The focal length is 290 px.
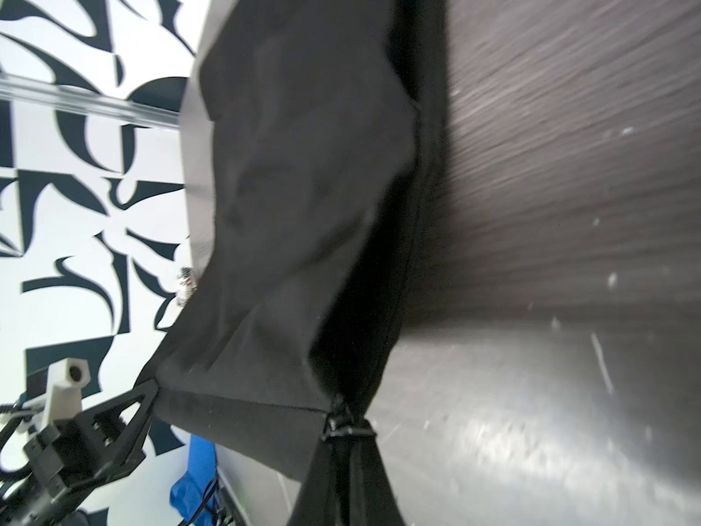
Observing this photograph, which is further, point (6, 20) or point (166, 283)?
point (166, 283)

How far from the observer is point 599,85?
92 millimetres

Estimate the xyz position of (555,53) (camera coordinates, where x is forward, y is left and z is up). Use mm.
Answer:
(100, -69, 66)

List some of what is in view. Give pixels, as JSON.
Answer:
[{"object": "cloth", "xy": [300, 205]}]

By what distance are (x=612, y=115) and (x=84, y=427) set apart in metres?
0.47

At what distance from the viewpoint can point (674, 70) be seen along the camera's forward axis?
8.0cm

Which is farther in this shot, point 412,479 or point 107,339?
point 107,339

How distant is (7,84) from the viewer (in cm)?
56.4

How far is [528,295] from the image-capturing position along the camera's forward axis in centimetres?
11.0

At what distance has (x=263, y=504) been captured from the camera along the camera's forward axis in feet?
1.19

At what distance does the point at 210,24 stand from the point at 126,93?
1.156 ft

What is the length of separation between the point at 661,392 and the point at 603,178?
6.0cm

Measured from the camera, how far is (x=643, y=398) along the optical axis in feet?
0.28

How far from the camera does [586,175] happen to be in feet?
0.31

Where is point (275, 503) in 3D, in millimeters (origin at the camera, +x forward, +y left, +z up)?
(329, 85, -254)

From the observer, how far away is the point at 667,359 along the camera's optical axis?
8.3 cm

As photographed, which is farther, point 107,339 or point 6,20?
point 107,339
